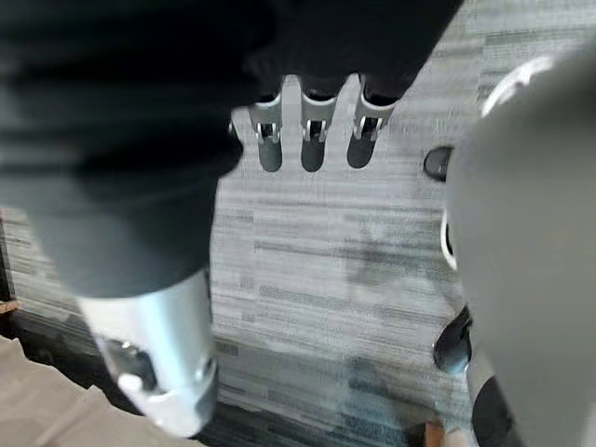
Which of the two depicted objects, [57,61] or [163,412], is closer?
[57,61]

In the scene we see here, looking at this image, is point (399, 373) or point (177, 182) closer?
point (177, 182)

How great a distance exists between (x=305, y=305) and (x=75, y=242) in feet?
2.257

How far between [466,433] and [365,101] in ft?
2.605

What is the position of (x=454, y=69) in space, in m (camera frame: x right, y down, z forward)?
(0.306, -0.307, 0.521)

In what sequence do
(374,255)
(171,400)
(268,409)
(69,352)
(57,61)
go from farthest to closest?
1. (69,352)
2. (268,409)
3. (374,255)
4. (171,400)
5. (57,61)

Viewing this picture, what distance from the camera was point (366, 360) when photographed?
0.686 meters

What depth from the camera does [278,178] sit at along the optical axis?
671 millimetres

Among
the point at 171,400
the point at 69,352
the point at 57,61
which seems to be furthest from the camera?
the point at 69,352

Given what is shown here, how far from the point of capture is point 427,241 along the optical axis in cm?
59.3

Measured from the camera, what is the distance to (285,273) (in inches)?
28.11

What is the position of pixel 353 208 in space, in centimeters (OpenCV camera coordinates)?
(14.0, -5.9, 62.6)

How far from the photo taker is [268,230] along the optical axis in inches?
27.74

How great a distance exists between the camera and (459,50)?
516mm

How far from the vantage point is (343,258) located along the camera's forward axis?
658 mm

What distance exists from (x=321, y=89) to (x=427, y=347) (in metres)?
0.674

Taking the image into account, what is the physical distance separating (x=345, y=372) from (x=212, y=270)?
17.27 inches

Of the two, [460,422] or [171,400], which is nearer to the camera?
[171,400]

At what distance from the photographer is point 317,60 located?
0.065 m

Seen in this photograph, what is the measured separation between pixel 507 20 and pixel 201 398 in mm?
714

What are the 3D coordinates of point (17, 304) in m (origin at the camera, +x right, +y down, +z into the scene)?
(-1.067, 0.275, 1.084)

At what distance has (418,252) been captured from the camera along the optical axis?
604 mm

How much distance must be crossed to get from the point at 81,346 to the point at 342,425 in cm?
92.5
